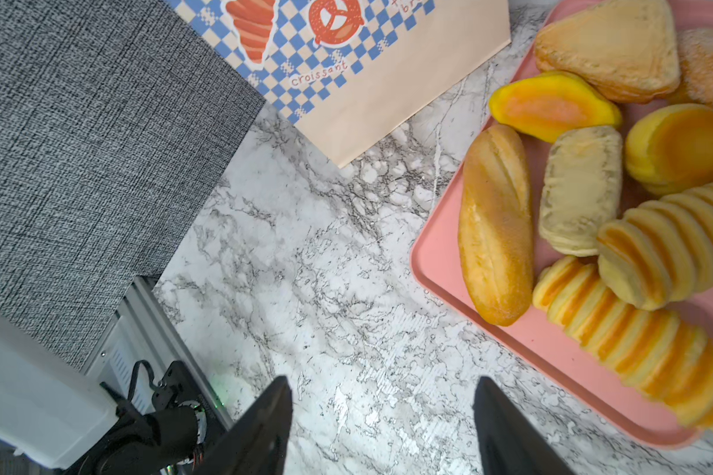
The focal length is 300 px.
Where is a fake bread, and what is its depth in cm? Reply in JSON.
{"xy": [493, 223], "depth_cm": 27.6}
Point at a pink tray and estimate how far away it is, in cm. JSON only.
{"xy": [544, 351], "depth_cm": 27.8}
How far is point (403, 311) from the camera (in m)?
0.345
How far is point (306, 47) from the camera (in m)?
0.289
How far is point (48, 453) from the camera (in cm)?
26.7
